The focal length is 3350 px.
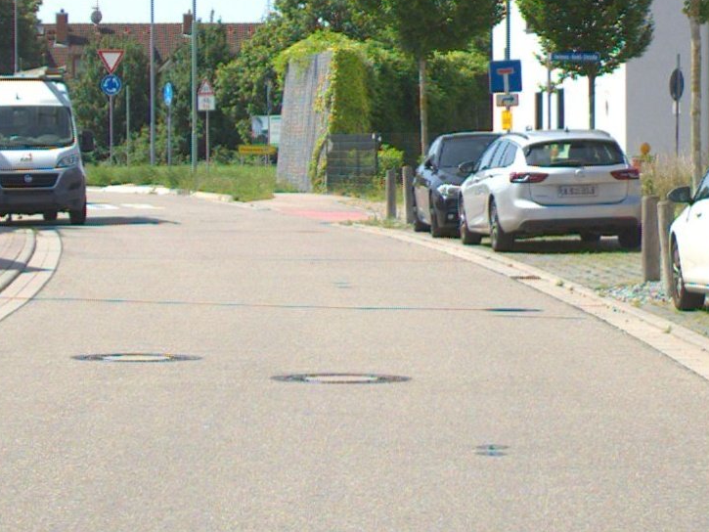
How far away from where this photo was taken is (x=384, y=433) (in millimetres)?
16715

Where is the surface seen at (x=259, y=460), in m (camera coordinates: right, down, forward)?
(-0.44, 0.88, 15.38)

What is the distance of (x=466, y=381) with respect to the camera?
65.9ft

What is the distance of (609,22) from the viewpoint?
61432 millimetres

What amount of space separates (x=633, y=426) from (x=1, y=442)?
11.0ft

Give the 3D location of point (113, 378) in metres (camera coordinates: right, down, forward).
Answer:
(-1.44, 0.67, 20.07)

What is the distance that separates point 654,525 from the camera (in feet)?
43.3

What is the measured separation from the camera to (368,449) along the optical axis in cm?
1598

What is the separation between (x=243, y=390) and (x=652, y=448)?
378 cm

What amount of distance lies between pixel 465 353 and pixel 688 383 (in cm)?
270

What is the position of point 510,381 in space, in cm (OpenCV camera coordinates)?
(95, 69, 2023)

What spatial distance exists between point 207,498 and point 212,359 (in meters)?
7.94

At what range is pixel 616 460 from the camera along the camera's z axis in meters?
15.6

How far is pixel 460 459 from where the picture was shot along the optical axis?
15.5 m

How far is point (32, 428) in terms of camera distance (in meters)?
16.6

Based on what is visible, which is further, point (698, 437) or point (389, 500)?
point (698, 437)

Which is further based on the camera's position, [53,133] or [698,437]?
[53,133]

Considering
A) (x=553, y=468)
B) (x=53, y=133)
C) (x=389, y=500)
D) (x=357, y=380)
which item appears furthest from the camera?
(x=53, y=133)

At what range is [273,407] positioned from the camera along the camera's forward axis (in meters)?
18.2

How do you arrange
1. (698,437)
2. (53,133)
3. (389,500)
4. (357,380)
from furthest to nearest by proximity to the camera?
1. (53,133)
2. (357,380)
3. (698,437)
4. (389,500)

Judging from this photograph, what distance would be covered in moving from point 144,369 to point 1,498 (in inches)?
284

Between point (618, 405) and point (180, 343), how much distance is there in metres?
5.18
